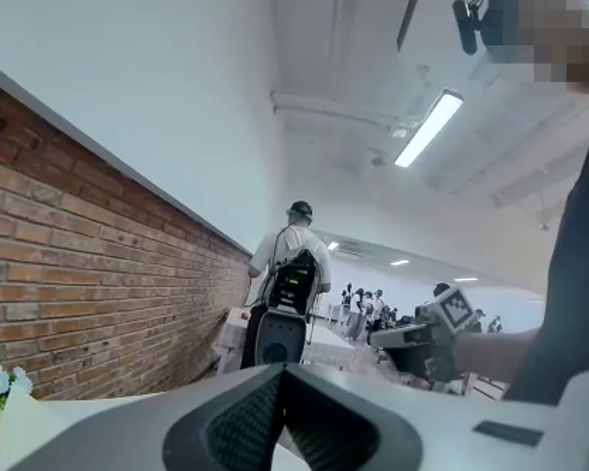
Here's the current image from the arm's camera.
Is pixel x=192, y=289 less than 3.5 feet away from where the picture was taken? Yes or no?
No.

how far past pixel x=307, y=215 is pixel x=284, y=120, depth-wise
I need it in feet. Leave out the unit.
2.9

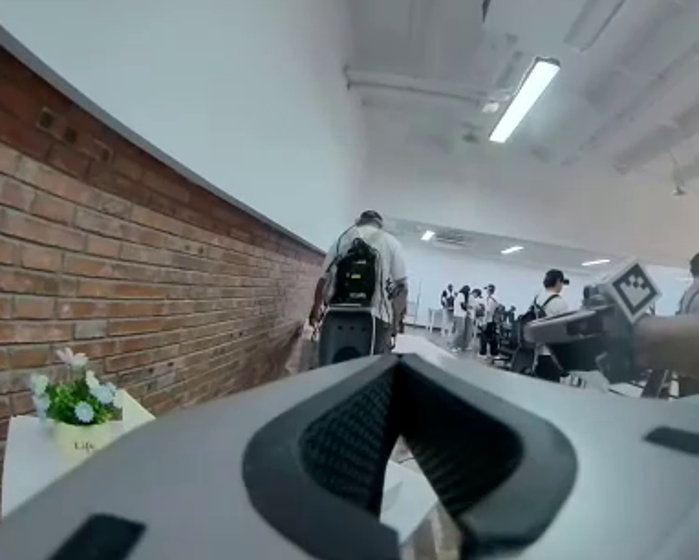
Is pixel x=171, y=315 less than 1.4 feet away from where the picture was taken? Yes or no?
No.

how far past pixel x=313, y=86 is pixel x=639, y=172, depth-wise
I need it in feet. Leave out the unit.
4.1

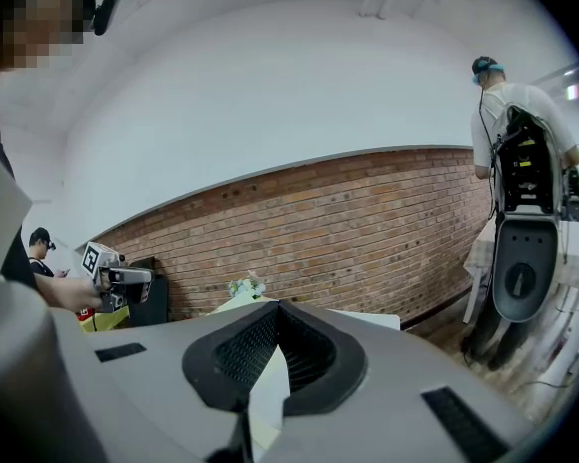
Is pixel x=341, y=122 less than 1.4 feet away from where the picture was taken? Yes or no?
No.

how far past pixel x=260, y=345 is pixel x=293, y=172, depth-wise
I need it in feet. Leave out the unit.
2.6

